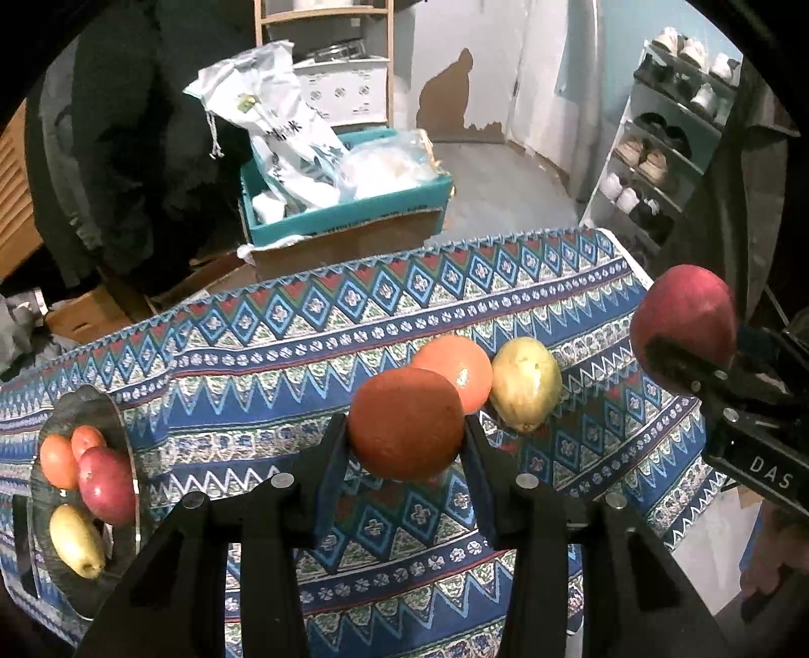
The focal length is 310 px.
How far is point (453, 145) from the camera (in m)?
1.444
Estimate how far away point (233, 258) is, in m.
0.636
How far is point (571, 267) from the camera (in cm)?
35.6
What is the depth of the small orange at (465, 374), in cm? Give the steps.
Real size ≈ 6.1 cm
Opposite edges: (429, 342), (488, 394)
Apparent size = √((488 − 429)² + (394 − 342)²) = 79 px
Distance = focal length × real size ÷ apparent size = 310 × 6.1 ÷ 79 = 23.9 cm
